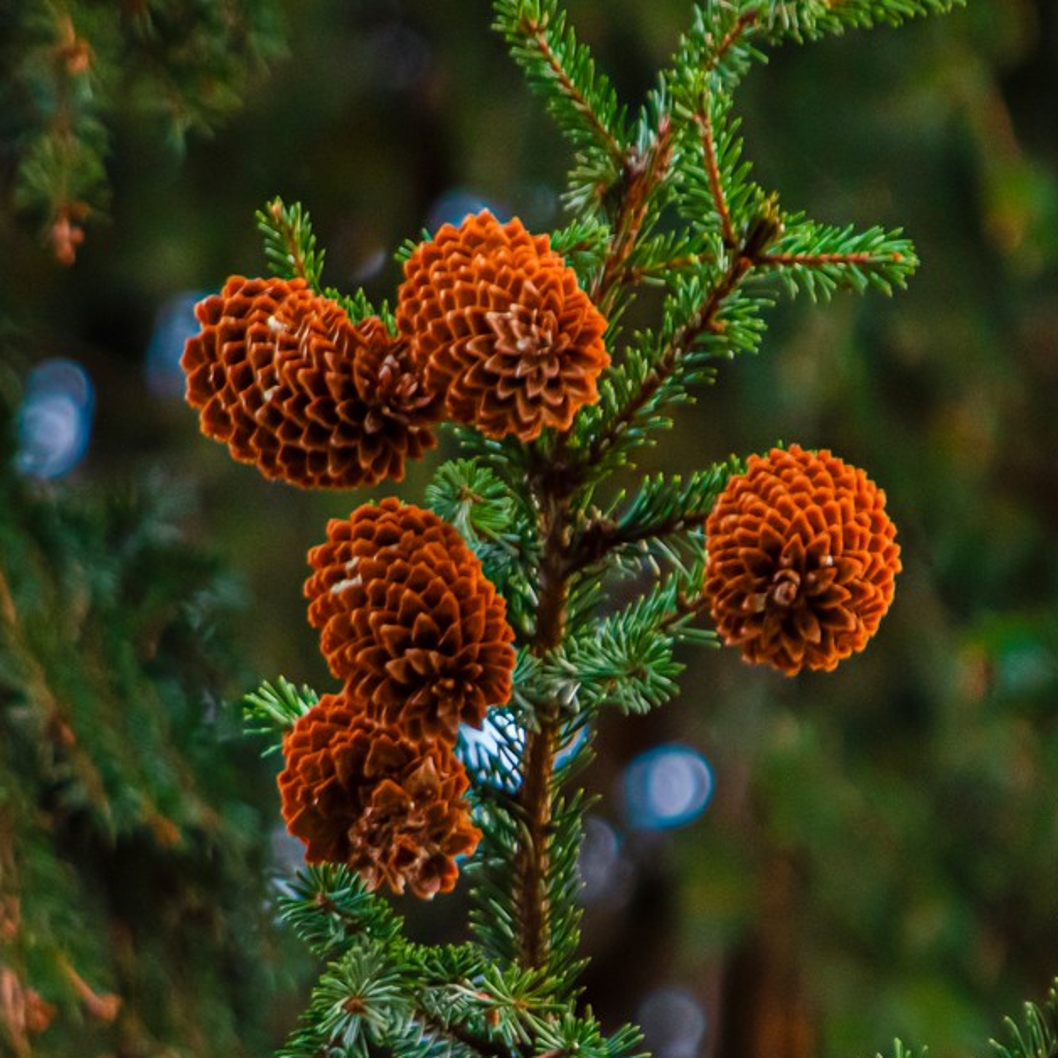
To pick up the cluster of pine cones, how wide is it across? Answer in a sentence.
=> It's about 20.1 cm across.
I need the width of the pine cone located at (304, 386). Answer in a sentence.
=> I'd estimate 5.2 cm.
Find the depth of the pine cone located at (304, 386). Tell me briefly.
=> 112.3 cm or so.
